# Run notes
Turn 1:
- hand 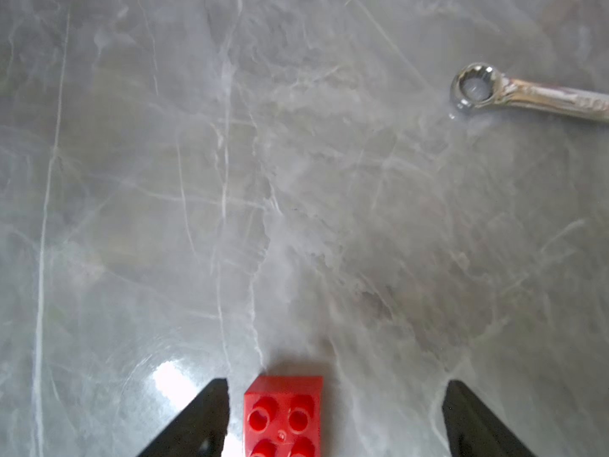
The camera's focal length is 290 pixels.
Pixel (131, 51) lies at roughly 17.0 cm from the camera.
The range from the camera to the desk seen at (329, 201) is 14.6 cm.
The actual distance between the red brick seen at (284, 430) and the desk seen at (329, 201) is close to 9.8 cm.
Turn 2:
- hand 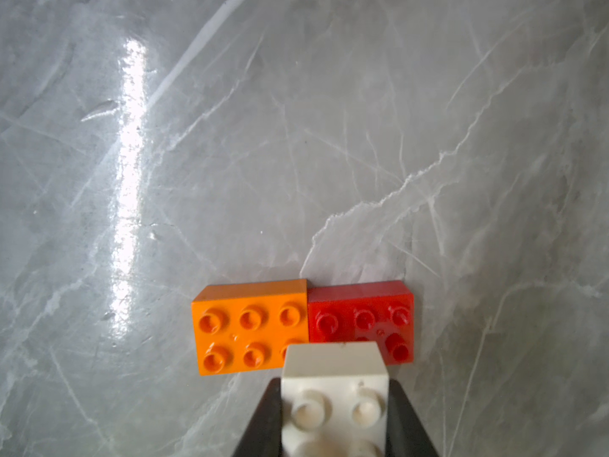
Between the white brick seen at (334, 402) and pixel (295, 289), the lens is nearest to the white brick seen at (334, 402).
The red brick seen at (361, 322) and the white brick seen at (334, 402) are 4.6 cm apart.
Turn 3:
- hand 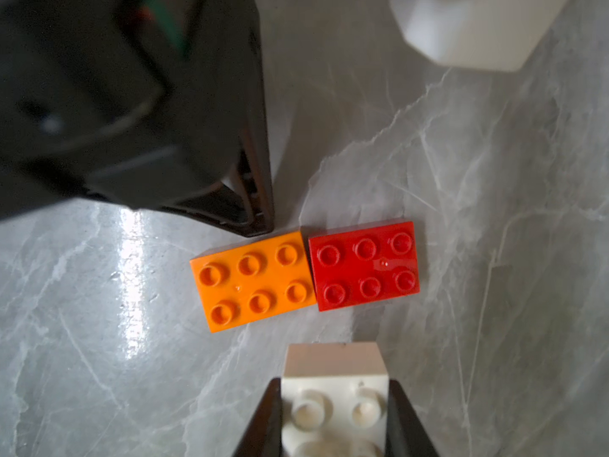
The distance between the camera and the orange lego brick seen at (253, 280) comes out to 12.7 cm.
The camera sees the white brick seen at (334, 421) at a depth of 8.1 cm.
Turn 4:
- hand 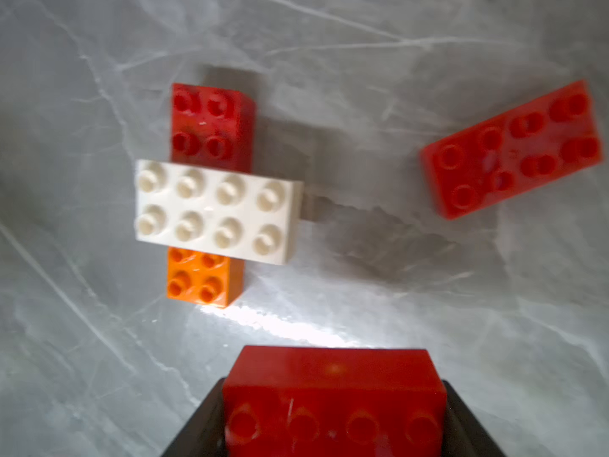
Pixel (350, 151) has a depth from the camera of 14.1 cm.
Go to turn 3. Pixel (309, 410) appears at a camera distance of 8.1 cm.
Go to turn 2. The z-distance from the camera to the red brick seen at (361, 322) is 12.3 cm.
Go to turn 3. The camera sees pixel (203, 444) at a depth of 15.5 cm.
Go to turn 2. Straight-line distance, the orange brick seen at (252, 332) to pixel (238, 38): 11.7 cm.
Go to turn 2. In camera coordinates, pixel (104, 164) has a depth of 13.4 cm.
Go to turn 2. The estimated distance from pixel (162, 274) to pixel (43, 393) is 7.8 cm.
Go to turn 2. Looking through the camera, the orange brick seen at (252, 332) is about 12.5 cm away.
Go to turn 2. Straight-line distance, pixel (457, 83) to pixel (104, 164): 16.3 cm.
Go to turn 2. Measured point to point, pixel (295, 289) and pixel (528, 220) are 12.5 cm apart.
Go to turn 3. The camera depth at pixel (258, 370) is 15.1 cm.
